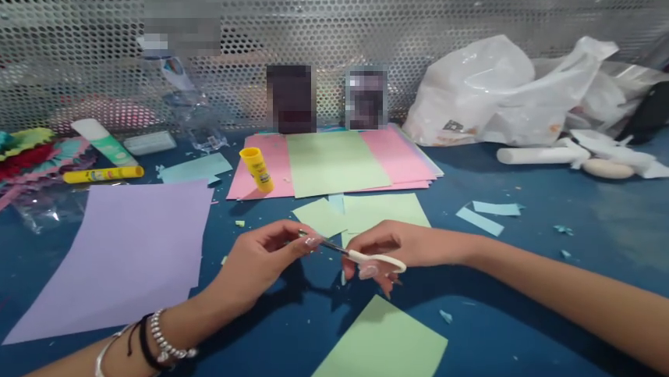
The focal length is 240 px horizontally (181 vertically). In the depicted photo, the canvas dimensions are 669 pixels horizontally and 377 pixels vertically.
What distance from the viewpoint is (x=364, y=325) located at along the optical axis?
241 millimetres

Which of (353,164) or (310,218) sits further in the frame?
(353,164)

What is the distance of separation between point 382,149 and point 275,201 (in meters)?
0.236

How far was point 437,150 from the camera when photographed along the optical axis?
455 mm

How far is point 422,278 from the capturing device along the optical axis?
260 mm

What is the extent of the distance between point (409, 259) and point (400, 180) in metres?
0.193

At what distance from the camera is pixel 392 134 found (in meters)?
0.495

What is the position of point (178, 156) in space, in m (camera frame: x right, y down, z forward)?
(-0.290, -0.079, 0.439)

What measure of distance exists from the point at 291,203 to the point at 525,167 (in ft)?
1.307

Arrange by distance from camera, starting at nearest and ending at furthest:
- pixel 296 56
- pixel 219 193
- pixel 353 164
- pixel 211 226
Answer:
pixel 211 226
pixel 219 193
pixel 353 164
pixel 296 56

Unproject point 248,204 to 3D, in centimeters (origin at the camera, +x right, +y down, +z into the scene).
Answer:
(-12.4, 3.0, 35.1)

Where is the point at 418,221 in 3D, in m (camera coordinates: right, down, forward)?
(0.109, 0.056, 0.329)

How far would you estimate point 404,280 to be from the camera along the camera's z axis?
0.259m

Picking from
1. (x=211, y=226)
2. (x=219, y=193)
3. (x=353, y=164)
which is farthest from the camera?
(x=353, y=164)

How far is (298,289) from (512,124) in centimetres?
46.1

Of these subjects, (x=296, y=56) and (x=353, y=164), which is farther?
(x=296, y=56)

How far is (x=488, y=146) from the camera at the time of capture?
476 millimetres

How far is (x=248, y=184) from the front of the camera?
383mm

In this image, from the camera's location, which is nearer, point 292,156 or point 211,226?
point 211,226

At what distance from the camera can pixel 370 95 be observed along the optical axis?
494 millimetres

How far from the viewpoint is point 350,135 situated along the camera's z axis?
0.494 meters

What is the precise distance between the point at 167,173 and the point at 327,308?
1.207 ft

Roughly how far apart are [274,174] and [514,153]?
400 millimetres
